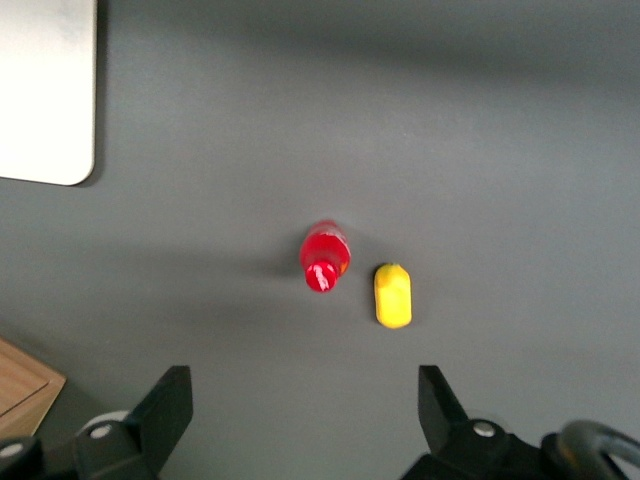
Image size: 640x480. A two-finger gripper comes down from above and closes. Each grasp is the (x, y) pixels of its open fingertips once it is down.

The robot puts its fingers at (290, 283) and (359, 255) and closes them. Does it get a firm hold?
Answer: Yes

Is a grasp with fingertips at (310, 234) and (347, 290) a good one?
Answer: Yes

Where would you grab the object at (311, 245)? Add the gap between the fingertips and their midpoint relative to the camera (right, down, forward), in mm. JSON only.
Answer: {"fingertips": [[292, 257], [350, 263]], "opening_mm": 52, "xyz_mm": [-3, 18, 344]}

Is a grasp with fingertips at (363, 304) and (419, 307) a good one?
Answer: Yes

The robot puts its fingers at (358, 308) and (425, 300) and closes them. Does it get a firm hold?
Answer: Yes

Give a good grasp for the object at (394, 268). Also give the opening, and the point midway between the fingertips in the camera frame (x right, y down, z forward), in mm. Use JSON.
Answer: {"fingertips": [[366, 294], [415, 291]], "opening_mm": 62, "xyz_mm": [83, 67, 489]}

